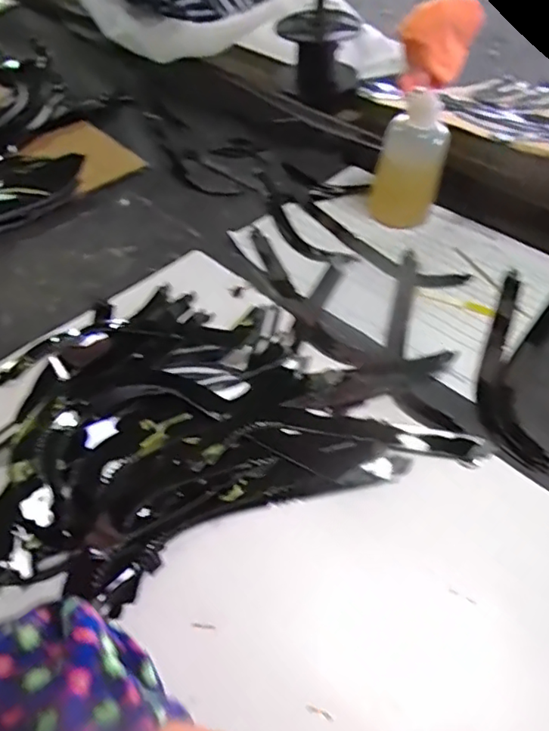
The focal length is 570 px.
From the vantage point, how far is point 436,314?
0.492 m

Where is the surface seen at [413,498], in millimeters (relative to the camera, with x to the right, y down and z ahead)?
(91, 87, 372)

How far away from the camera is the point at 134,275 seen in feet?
1.725

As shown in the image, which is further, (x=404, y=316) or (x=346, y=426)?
(x=404, y=316)

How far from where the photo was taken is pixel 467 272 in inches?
20.95

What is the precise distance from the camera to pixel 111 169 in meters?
0.624

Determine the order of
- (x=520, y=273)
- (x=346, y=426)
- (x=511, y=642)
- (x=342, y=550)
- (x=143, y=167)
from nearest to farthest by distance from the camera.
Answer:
(x=511, y=642)
(x=342, y=550)
(x=346, y=426)
(x=520, y=273)
(x=143, y=167)

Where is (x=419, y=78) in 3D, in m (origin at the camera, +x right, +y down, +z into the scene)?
(0.129, -0.256, 0.502)

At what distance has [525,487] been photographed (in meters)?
0.377

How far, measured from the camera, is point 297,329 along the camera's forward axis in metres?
0.473

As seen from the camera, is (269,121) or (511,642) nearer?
(511,642)

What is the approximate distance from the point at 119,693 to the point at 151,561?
0.510ft

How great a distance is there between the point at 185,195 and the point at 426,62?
0.277 meters

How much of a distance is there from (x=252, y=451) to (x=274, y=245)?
9.34 inches

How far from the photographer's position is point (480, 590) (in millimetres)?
333

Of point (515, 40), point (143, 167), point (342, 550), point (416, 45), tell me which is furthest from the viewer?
point (515, 40)

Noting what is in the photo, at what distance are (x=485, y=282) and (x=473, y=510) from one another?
0.240 metres

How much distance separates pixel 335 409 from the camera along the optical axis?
41.9 centimetres

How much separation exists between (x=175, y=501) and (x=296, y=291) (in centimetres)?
22.6

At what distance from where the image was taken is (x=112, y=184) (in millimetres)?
624

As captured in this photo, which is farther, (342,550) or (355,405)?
(355,405)

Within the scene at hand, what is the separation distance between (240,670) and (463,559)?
0.486ft

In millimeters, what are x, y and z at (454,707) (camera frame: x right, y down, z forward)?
(92, 176, 290)
